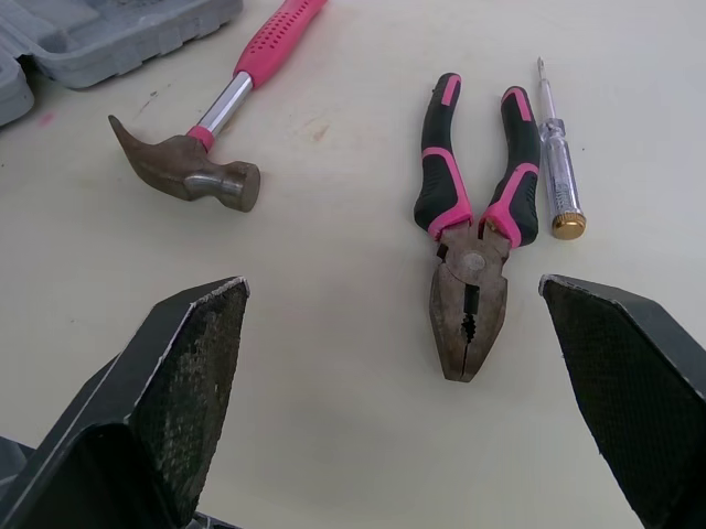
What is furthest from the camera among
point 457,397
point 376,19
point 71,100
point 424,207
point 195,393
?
point 376,19

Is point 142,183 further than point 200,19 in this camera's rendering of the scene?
No

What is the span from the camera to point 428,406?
13.6 centimetres

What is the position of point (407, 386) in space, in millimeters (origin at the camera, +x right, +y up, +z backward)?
(18, -39, -140)

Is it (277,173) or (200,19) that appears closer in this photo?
(277,173)

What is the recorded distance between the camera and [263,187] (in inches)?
7.37

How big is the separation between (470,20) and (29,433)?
0.29 meters

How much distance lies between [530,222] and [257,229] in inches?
4.22

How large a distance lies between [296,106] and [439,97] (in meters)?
0.07

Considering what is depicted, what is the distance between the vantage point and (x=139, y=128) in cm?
20.3

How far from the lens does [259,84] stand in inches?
8.70

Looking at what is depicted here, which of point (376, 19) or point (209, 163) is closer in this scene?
point (209, 163)

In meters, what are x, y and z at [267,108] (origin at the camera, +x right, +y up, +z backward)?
(-0.042, 0.077, -0.213)

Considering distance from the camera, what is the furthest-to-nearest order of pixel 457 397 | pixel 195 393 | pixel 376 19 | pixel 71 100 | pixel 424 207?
pixel 376 19 → pixel 71 100 → pixel 424 207 → pixel 457 397 → pixel 195 393

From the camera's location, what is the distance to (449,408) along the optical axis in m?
0.14

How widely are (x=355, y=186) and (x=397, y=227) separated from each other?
2.7cm

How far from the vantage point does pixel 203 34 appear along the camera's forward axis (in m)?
0.24

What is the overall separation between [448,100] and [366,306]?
0.365ft

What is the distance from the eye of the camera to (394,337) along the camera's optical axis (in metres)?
0.15

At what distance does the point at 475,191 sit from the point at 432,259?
0.04m

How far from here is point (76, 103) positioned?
0.21m

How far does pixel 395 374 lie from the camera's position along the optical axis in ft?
0.46

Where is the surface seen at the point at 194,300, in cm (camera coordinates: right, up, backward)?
(-2.7, -0.6, -7.4)
